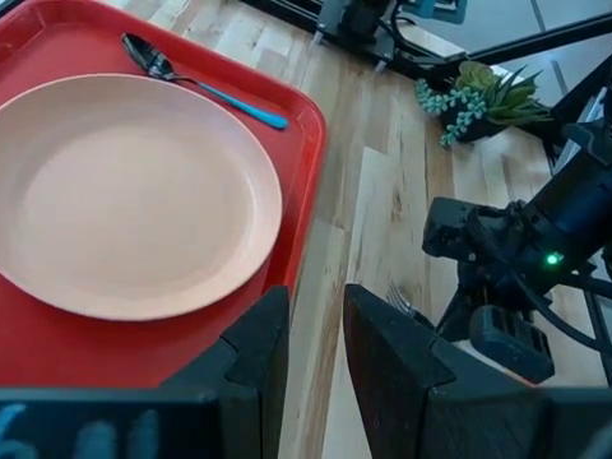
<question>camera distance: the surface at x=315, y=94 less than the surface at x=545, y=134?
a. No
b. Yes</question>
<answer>b</answer>
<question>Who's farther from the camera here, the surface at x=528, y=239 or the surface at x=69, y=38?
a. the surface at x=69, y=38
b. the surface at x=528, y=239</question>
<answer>a</answer>
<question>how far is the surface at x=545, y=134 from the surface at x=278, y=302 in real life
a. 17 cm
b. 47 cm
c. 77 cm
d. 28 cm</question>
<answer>c</answer>
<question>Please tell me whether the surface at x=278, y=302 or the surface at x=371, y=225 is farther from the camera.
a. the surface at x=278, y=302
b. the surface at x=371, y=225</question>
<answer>b</answer>
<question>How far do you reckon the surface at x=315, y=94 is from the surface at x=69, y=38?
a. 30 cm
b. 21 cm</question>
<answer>a</answer>
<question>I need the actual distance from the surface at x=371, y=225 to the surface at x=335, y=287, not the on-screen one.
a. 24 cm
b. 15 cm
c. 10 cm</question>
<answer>c</answer>
